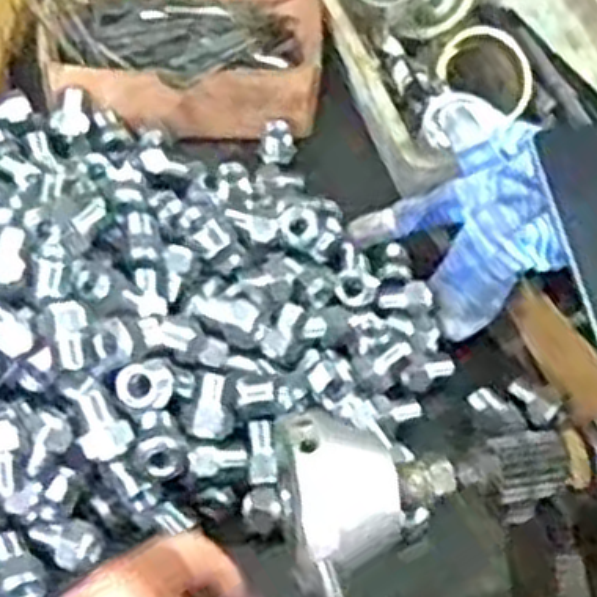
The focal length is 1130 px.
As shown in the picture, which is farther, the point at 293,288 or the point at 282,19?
the point at 282,19

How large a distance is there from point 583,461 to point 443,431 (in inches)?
8.27

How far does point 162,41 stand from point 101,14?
0.147ft

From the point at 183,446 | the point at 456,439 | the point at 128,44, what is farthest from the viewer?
the point at 128,44

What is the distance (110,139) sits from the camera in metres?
0.677

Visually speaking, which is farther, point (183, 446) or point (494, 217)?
point (494, 217)

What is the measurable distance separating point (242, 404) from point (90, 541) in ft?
0.296

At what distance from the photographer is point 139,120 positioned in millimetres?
698

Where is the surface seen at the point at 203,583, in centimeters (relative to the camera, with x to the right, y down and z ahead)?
(-3.4, 10.2, 40.1)

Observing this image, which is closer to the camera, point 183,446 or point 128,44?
point 183,446

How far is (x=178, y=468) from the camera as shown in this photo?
485 mm

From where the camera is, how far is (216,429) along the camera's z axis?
0.498m

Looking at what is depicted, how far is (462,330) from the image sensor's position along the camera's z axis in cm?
59.4

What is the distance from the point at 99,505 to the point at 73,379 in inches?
2.27

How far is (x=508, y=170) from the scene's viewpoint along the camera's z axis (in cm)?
60.0

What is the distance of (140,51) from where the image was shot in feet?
2.364

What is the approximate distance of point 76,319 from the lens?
0.486m

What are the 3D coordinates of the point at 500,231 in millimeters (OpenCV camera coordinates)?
(105, -35, 589)

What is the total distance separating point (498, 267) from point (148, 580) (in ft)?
0.913

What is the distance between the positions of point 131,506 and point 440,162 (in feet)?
0.811

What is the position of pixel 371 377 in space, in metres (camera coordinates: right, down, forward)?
(0.036, 0.039, 0.551)

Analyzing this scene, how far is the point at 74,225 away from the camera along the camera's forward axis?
1.755 ft

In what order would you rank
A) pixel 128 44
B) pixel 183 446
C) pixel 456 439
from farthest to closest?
pixel 128 44 → pixel 456 439 → pixel 183 446
